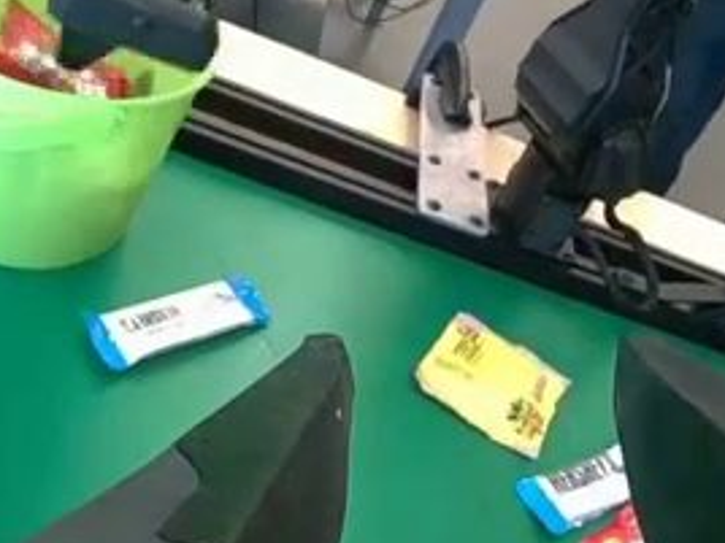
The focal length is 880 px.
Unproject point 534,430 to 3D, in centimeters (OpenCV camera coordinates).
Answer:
(9.4, 8.6, 47.8)

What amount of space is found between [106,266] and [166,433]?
0.10 m

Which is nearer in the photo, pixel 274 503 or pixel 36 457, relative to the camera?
pixel 274 503

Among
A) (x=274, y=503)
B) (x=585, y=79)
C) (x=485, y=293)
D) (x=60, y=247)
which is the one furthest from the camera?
(x=485, y=293)

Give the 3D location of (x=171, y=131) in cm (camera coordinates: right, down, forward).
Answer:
(-9.0, -6.7, 41.9)

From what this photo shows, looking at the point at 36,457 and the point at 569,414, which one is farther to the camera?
the point at 569,414

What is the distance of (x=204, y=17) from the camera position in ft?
0.97

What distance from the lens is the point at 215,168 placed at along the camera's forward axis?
1.797 feet

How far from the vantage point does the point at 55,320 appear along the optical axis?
42.1cm

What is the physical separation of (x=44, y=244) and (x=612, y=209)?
1.082 ft

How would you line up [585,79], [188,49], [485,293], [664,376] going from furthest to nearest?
1. [485,293]
2. [585,79]
3. [188,49]
4. [664,376]

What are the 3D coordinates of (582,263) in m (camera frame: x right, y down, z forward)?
(0.151, -0.006, 0.589)

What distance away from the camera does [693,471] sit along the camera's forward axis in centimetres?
8.2

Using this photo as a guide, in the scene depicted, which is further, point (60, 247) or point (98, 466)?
point (60, 247)

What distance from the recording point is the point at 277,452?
74mm

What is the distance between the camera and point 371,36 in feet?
8.06

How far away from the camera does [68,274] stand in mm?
445

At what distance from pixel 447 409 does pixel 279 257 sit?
12.9 cm

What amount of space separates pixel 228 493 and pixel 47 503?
1.051 ft

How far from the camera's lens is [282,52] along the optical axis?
67.5 cm

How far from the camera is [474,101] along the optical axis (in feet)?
2.26

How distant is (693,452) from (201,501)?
46 mm

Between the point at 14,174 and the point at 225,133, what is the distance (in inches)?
7.37
